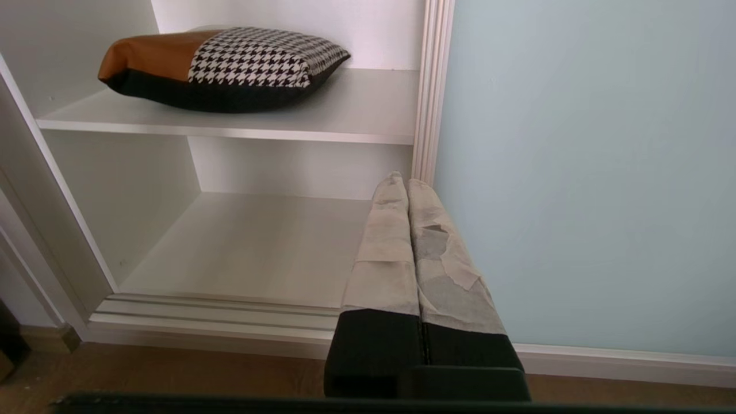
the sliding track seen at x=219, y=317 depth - 92.5 cm
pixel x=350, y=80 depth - 94.5 cm
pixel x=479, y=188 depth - 63.6 cm
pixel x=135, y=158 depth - 99.7 cm
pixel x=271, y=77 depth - 66.3 cm
